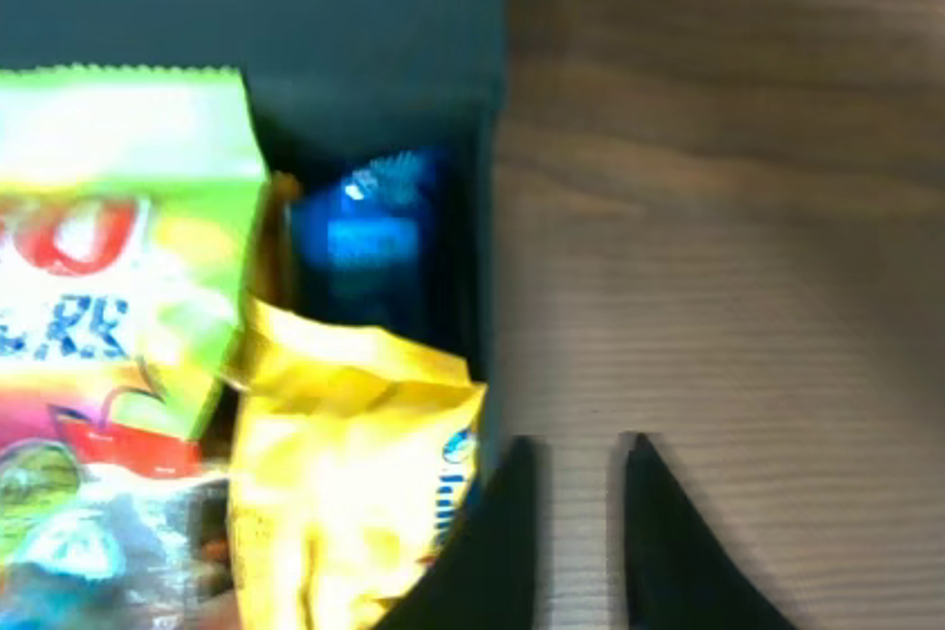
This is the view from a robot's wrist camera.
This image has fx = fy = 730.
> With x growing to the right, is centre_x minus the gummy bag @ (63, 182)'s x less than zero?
no
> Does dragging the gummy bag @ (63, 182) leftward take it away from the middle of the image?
yes
